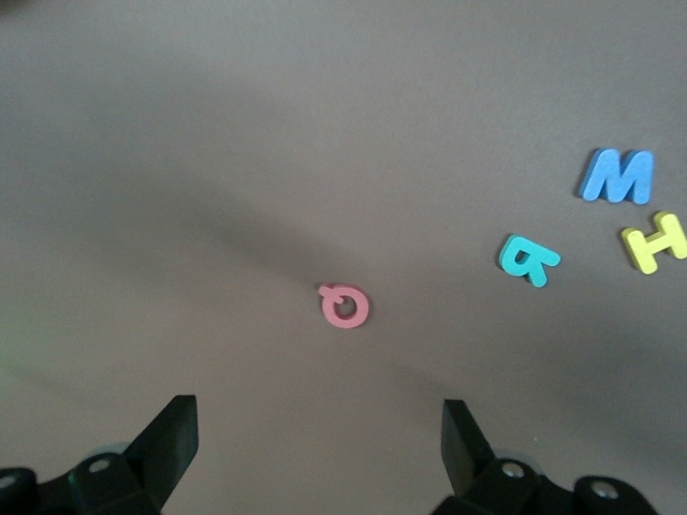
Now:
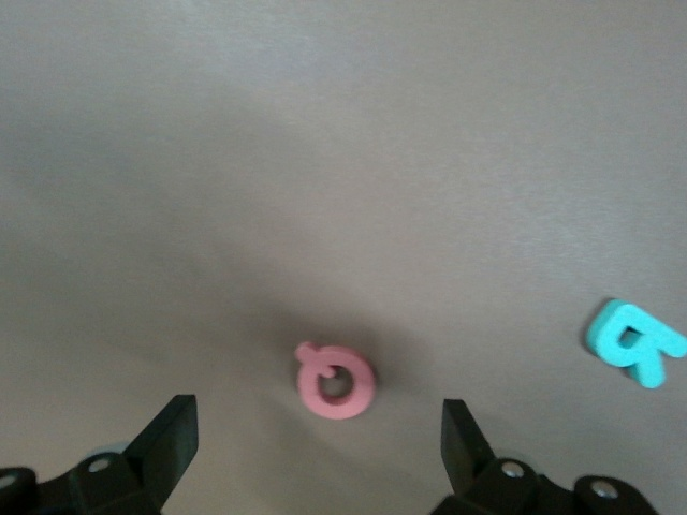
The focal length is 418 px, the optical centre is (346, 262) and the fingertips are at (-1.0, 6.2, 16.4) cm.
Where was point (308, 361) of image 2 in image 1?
[326, 295]
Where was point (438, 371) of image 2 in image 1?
[409, 292]
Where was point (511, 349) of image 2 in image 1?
[452, 273]
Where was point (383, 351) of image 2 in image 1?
[373, 284]
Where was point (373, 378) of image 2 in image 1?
[368, 301]
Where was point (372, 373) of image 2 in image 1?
[368, 299]
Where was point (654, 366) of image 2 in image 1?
[539, 273]
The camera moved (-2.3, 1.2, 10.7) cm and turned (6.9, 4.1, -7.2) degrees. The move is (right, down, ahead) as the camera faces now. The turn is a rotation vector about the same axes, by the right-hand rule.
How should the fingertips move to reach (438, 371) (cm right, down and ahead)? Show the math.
Match in image 1: (409, 292)
Lens distortion: small
With the camera's turn undone = (409, 292) rotated by (-6.9, -4.1, 7.2) degrees = (372, 349)
Parallax in x = 372 − 438 = -66 px
Pixels from centre = 372 − 346 = 26 px
Depth = (focal length × move right − pixels from centre × move ahead) ÷ parallax = (418 × (-2.3) − 26 × 10.7) ÷ (-66) = (-961.4 − 278.2) ÷ (-66) = -1239.6 ÷ (-66) = 18.8 cm
Right of the camera = (x − centre x) × depth ÷ focal length = (438 − 346) × 18.8 ÷ 418 = 4.1 cm
Down from the camera = (y − centre y) × depth ÷ focal length = (371 − 262) × 18.8 ÷ 418 = 4.9 cm
From the fingertips = (right, down, depth) − fingertips = (4.1, 4.9, 18.8) − (-1.0, 6.2, 16.4) = (5.1, -1.3, 2.4) cm
Would the fingertips close on that exact spot? no
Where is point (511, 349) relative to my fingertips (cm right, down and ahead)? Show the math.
Match in image 1: (452, 273)
Lens distortion: small
With the camera's turn undone = (452, 273) rotated by (-6.9, -4.1, 7.2) degrees = (416, 334)
Parallax in x = 416 − 511 = -95 px
Pixels from centre = 416 − 346 = 70 px
Depth = (focal length × move right − pixels from centre × move ahead) ÷ parallax = (418 × (-2.3) − 70 × 10.7) ÷ (-95) = (-961.4 − 749) ÷ (-95) = -1710.4 ÷ (-95) = 18.0 cm
Right of the camera = (x − centre x) × depth ÷ focal length = (511 − 346) × 18.0 ÷ 418 = 7.1 cm
Down from the camera = (y − centre y) × depth ÷ focal length = (349 − 262) × 18.0 ÷ 418 = 3.7 cm
From the fingertips = (right, down, depth) − fingertips = (7.1, 3.7, 18.0) − (-1.0, 6.2, 16.4) = (8.1, -2.5, 1.6) cm
Would the fingertips close on that exact spot? no
